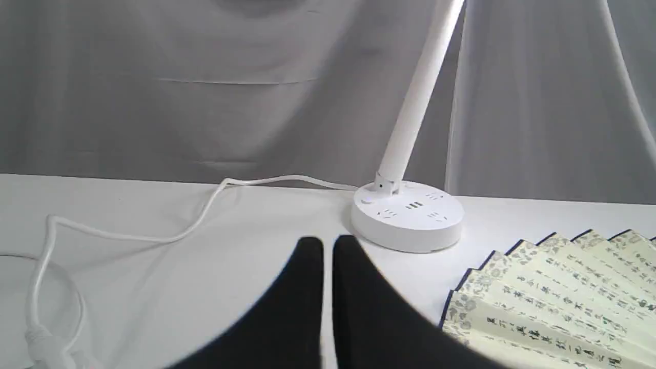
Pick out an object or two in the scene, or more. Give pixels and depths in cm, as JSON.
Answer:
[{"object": "fan", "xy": [554, 296], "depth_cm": 48.1}]

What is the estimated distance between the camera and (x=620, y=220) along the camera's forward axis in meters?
0.66

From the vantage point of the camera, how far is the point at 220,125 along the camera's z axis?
148.5cm

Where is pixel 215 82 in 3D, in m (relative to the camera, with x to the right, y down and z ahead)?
(-0.335, -0.236, 1.446)

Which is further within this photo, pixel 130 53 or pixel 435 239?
pixel 130 53

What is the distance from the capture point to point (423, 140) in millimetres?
1416

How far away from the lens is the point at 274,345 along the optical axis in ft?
0.22

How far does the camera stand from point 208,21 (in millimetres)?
1391

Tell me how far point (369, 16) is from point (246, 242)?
0.95 m

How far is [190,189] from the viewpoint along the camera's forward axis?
27.03 inches

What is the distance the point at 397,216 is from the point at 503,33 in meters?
0.94

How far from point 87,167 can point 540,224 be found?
141.4cm

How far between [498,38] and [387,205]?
0.91 meters

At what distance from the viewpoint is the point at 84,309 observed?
1.387 ft

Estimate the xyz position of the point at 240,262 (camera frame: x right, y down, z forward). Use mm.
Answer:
(-92, 118, 518)

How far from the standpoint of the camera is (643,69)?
1314 millimetres

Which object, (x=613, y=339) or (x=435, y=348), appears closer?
(x=435, y=348)

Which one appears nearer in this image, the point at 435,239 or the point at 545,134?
the point at 435,239
